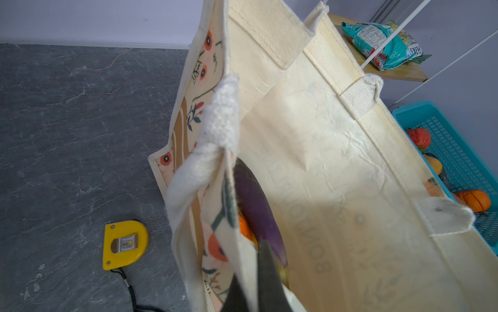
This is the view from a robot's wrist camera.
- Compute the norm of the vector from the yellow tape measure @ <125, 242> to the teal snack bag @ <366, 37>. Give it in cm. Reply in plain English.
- Looks like 58.6cm.
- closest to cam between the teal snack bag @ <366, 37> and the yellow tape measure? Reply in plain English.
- The yellow tape measure is closest.
